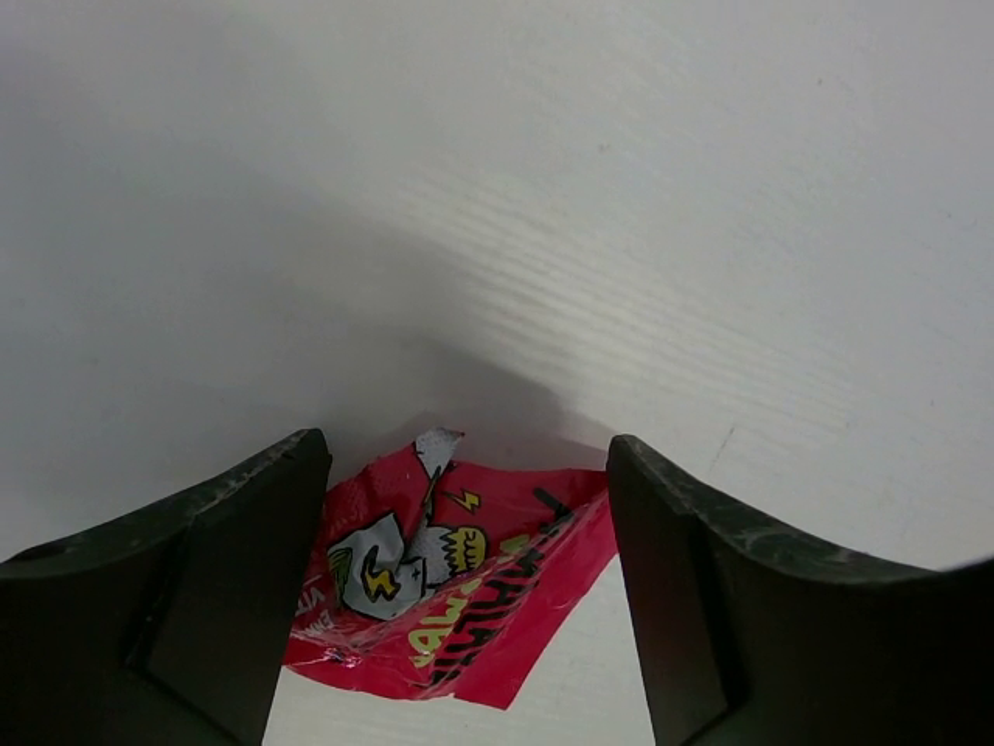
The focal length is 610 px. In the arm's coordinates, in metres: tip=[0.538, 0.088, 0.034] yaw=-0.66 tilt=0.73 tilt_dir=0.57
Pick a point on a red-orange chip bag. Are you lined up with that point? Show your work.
Red-orange chip bag: at (451, 566)
Spot straight below the gripper: (463, 447)
Gap right in the picture ≈ -0.007 m
Gap up in the picture ≈ -0.024 m
Picture right, in the arm's axes = (cos(yaw), sin(yaw)) = (cos(-0.66), sin(-0.66)) = (0.790, -0.613)
Picture up, in the arm's axes = (-sin(yaw), cos(yaw)) = (0.613, 0.790)
Move = gap right × picture right + gap up × picture up = -0.007 × (0.790, -0.613) + (-0.024) × (0.613, 0.790) = (-0.020, -0.015) m
Goal = tip + move = (0.538, 0.088) + (-0.020, -0.015) = (0.518, 0.073) m
Length of the move = √((-0.020)² + (-0.015)²) = 0.025 m
Lined up (within 0.02 m)? 0.025 ≥ 0.02, so no
